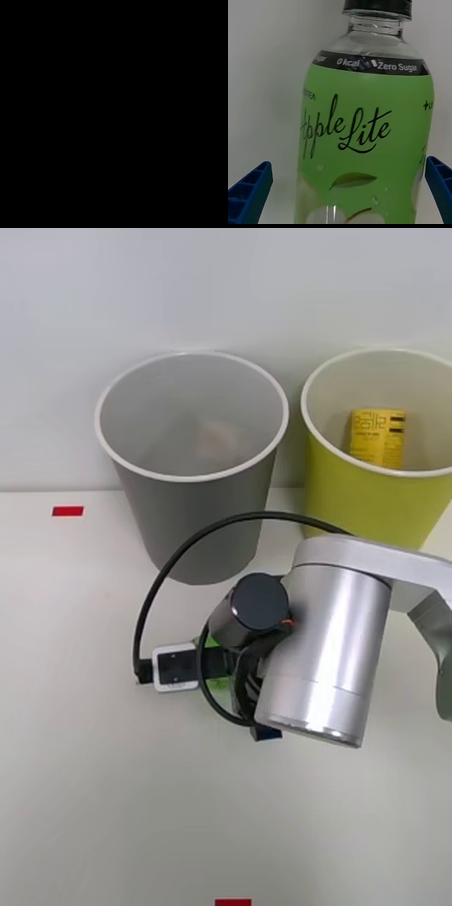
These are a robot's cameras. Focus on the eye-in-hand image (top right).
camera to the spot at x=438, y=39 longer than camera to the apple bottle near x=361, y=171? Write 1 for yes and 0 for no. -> 1
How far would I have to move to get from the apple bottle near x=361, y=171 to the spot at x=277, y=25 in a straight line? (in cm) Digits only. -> 8.7
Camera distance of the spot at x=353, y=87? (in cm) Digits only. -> 11.0
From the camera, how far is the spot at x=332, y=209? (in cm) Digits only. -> 12.3
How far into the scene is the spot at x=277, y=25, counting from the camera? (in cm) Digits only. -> 14.7
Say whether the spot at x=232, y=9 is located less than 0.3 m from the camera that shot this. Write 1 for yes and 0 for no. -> 1
